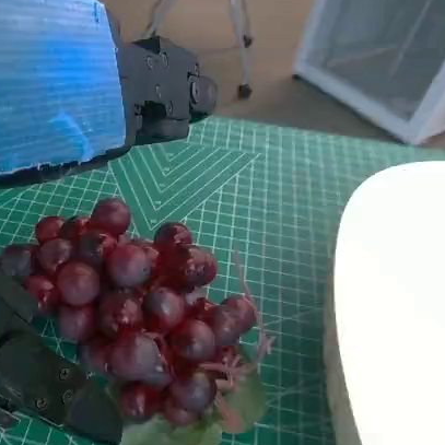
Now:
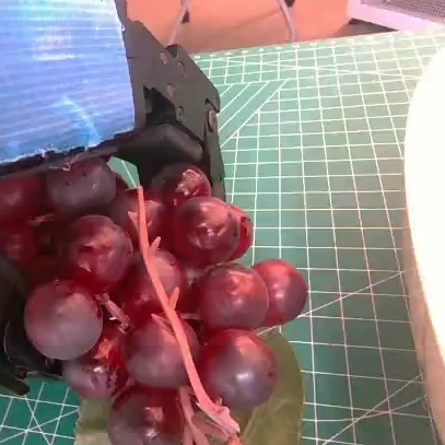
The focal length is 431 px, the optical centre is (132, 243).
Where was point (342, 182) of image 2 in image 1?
[289, 242]
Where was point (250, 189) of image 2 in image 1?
[228, 236]
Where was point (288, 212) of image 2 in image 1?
[252, 257]
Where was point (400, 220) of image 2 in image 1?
[322, 275]
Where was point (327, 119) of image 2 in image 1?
[283, 193]
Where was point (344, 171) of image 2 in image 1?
[291, 234]
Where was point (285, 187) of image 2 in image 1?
[252, 239]
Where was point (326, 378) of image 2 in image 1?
[268, 369]
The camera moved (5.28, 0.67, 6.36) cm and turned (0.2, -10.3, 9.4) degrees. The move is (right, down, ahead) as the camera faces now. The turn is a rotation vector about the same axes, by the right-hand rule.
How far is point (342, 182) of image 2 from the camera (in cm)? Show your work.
Same point in image 1: (289, 242)
Lens distortion: small
Without the rotation = (289, 242) rotated by (-0.2, 10.3, -9.4) degrees = (381, 209)
Shift in x = 381 − 342 = 39 px
Pixels from centre = 381 − 132 = 249 px
Depth = (focal length × move right − pixels from centre × move ahead) ÷ shift = (431 × 5.28 − 249 × 6.36) ÷ 39 = (2275.68 − 1583.64) ÷ 39 = 692.04 ÷ 39 = 17.7 cm
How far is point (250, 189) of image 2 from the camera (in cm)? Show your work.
Same point in image 1: (228, 236)
Lens distortion: small
Without the rotation = (228, 236) rotated by (-0.2, 10.3, -9.4) degrees = (311, 214)
Shift in x = 311 − 250 = 61 px
Pixels from centre = 311 − 132 = 179 px
Depth = (focal length × move right − pixels from centre × move ahead) ÷ shift = (431 × 5.28 − 179 × 6.36) ÷ 61 = (2275.68 − 1138.44) ÷ 61 = 1137.24 ÷ 61 = 18.6 cm
